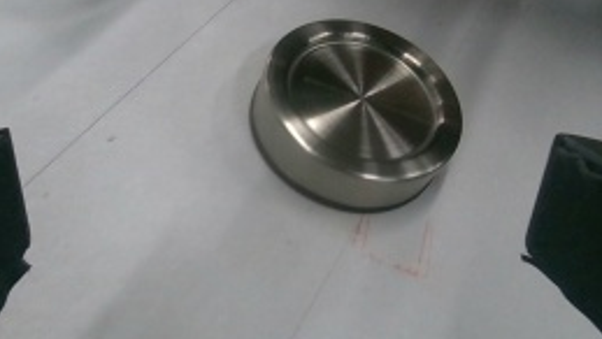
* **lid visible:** Yes
